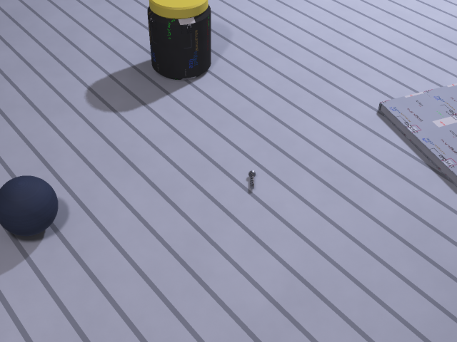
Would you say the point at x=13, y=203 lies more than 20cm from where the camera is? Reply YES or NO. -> YES
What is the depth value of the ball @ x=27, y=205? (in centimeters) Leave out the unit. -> 52.1
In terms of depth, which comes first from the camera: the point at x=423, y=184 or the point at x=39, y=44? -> point at x=423, y=184
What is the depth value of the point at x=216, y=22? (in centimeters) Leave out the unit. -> 88.1
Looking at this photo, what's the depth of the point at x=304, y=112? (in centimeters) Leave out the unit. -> 71.2
